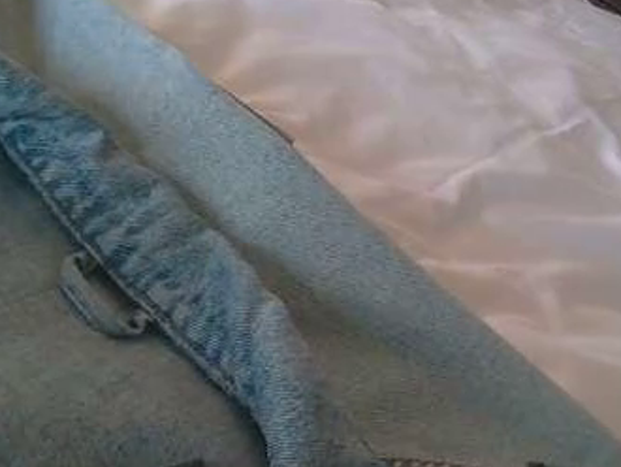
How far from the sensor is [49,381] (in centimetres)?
21.2

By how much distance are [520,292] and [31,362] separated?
28.9 centimetres

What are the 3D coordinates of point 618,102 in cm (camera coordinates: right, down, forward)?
(33.2, -14.1, 80.0)

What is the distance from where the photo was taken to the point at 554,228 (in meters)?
0.487

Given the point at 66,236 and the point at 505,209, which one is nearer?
the point at 66,236

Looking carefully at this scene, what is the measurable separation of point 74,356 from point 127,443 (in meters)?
0.033

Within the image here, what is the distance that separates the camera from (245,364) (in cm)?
23.6

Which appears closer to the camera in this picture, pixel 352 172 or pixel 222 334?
pixel 222 334

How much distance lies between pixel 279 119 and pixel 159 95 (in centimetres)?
15.2

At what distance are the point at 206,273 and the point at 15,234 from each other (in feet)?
0.224

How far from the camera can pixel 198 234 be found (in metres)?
0.257

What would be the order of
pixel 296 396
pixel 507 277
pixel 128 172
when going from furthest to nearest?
pixel 507 277, pixel 128 172, pixel 296 396

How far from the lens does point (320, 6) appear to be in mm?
609

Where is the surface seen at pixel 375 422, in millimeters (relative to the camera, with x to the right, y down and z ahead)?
(22, 65, 248)

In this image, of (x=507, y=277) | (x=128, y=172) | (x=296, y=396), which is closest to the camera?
(x=296, y=396)

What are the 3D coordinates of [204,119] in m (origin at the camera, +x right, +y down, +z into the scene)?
(-0.042, -0.045, 0.301)

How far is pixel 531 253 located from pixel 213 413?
0.937 ft

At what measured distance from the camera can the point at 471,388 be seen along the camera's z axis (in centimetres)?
25.9

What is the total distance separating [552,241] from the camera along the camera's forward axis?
474 millimetres

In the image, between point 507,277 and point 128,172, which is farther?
point 507,277

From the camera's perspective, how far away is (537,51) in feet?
2.680

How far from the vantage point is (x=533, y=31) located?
955mm

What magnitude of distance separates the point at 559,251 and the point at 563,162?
119 millimetres
